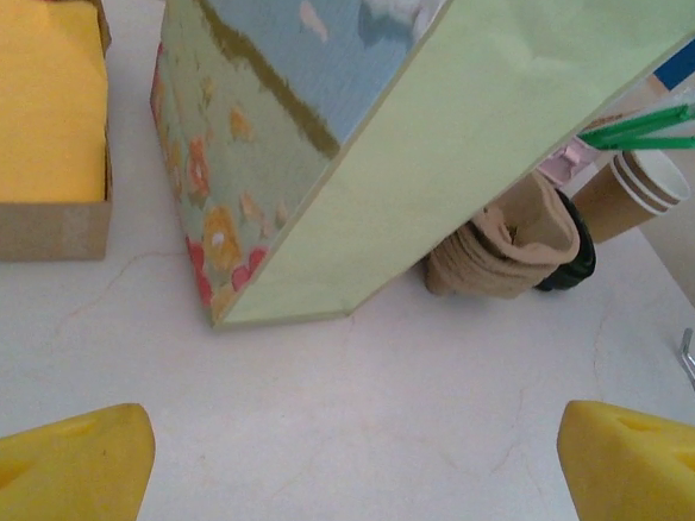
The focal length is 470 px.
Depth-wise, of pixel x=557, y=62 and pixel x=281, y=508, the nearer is pixel x=557, y=62.
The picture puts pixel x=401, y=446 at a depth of 32 cm.
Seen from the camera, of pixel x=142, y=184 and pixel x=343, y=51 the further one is pixel x=142, y=184.
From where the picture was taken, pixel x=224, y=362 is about 29 cm away.
